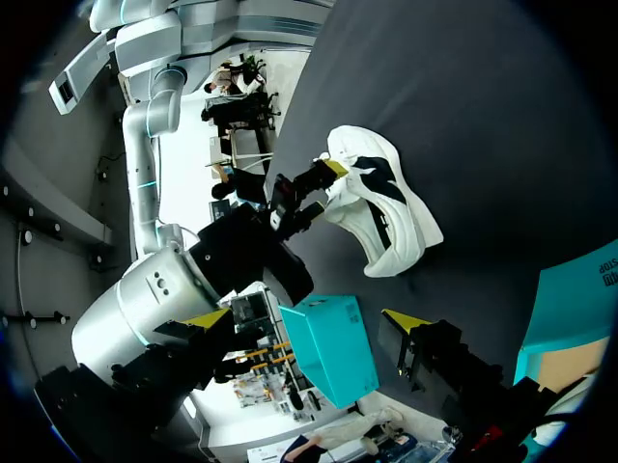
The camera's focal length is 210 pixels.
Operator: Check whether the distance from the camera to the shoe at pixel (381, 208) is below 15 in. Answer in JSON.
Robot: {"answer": true}
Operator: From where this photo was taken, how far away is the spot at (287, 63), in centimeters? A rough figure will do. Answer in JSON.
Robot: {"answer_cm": 213}
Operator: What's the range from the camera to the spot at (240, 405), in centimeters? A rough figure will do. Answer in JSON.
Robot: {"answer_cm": 241}
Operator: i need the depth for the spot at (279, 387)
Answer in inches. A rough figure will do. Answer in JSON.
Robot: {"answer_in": 105}
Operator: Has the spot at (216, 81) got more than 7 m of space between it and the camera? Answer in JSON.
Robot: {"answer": false}
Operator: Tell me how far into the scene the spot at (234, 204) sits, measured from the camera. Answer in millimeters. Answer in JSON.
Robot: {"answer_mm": 3168}
